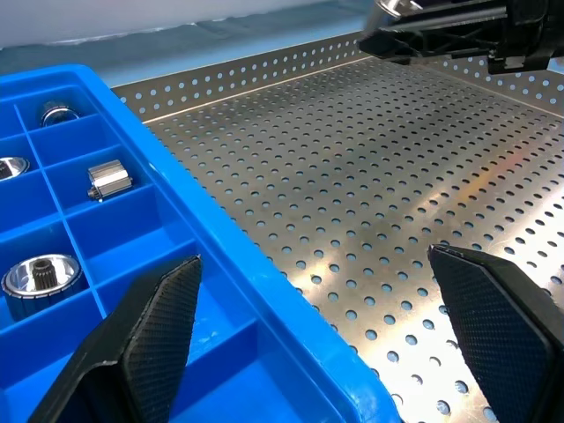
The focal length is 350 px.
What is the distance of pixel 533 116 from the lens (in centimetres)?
38.4

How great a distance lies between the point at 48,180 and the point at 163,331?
192mm

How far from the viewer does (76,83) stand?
11.15 inches

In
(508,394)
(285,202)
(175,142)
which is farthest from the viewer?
(175,142)

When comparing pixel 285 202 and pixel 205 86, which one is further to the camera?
pixel 205 86

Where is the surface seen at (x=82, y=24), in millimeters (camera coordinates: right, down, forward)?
(-297, -285, 506)

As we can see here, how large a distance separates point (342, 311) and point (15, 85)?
291 millimetres

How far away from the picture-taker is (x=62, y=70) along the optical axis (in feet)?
0.912

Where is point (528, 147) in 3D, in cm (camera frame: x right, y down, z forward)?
(24.4, -6.7, 33.8)

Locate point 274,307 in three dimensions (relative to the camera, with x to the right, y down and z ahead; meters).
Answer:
(-0.003, 0.034, 0.125)

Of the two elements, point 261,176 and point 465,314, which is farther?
point 261,176

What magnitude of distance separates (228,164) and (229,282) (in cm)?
17.1

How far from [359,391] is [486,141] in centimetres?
32.8

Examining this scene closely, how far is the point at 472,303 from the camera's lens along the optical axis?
0.271 ft

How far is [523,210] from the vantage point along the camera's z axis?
0.272 metres

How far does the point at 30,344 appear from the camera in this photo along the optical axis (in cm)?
14.9

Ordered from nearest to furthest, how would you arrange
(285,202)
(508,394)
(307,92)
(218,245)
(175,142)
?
1. (508,394)
2. (218,245)
3. (285,202)
4. (175,142)
5. (307,92)

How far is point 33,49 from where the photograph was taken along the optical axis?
48.1cm

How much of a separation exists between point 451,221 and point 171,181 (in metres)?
0.203

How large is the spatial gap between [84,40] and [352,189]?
48.8 centimetres

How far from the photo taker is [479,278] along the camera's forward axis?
8.0cm

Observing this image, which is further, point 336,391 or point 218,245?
point 218,245

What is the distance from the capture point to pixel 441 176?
30.1 cm
